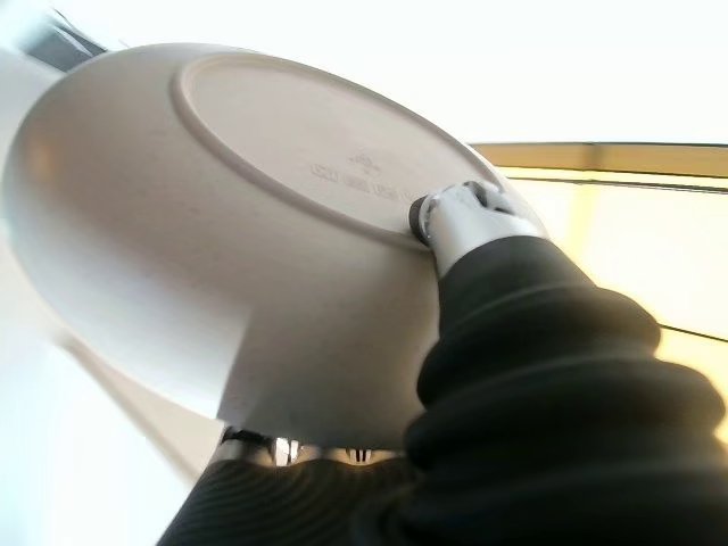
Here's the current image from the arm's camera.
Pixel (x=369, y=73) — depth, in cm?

That's 56.0 cm.

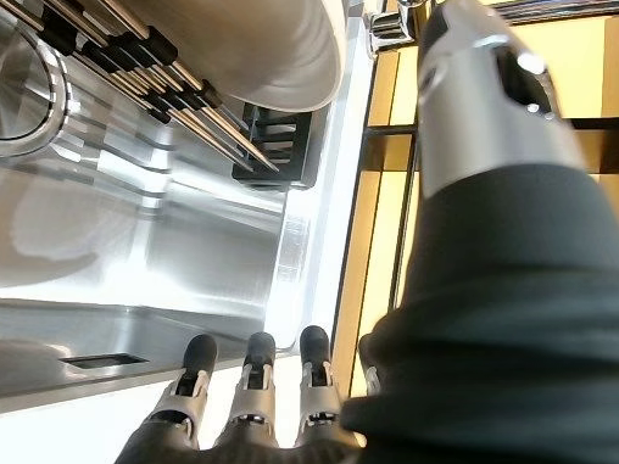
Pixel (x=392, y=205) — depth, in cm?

That's 49.1 cm.

